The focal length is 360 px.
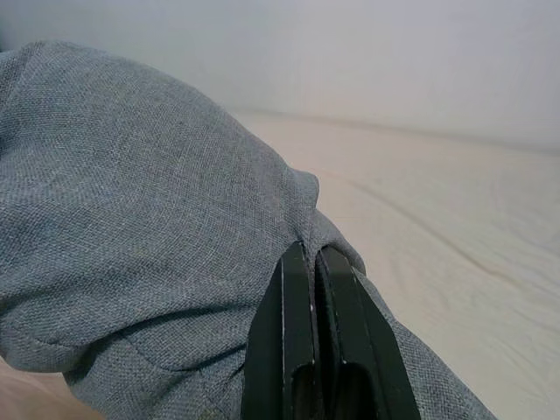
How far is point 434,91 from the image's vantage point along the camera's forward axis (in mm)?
895

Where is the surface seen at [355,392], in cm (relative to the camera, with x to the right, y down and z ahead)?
(1.5, 3.6, 6.8)

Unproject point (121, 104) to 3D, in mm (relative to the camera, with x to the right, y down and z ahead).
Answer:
(-54, -35, 121)

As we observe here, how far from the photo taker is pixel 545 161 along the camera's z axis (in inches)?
35.17

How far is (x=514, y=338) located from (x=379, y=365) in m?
0.566

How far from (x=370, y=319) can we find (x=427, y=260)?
592 mm

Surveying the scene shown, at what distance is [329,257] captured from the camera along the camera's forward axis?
3.84 inches

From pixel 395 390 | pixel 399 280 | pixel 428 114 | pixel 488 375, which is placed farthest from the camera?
pixel 428 114

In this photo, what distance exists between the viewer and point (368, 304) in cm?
8.0

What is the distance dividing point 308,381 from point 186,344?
38mm

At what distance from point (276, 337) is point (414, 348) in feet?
0.144

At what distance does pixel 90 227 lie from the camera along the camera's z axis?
9.6 centimetres

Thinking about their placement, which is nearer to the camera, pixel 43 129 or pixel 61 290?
pixel 61 290

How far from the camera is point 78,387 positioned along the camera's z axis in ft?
0.341

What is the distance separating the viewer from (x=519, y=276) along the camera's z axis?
597mm

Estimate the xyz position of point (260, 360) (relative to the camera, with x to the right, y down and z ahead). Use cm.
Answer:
(-0.4, 3.0, 6.8)

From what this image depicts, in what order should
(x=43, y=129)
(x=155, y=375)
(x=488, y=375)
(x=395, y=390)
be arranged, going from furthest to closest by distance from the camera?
(x=488, y=375) > (x=43, y=129) > (x=155, y=375) > (x=395, y=390)

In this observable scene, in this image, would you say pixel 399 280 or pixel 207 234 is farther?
pixel 399 280

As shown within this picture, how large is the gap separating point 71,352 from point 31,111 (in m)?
0.079

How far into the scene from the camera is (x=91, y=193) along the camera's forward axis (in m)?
0.102

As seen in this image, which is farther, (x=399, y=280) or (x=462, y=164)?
(x=462, y=164)

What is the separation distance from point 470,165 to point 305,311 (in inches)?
36.04

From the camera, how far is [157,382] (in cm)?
9.1
